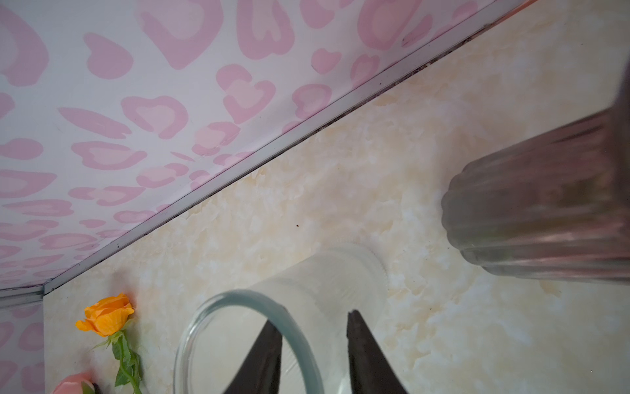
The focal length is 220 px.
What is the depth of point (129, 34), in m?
0.168
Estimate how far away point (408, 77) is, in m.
0.273
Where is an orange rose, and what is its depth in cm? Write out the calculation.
Position in the image: (108, 314)
Edge pixels: (97, 302), (113, 333)
Size in pixels = sqrt((113 - 97)**2 + (333 - 302)**2) = 35 px
Physical size ~ 5.4 cm
Depth = focal length * physical size / size in pixels = 220 * 5.4 / 35 = 33.9 cm
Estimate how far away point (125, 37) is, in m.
0.169
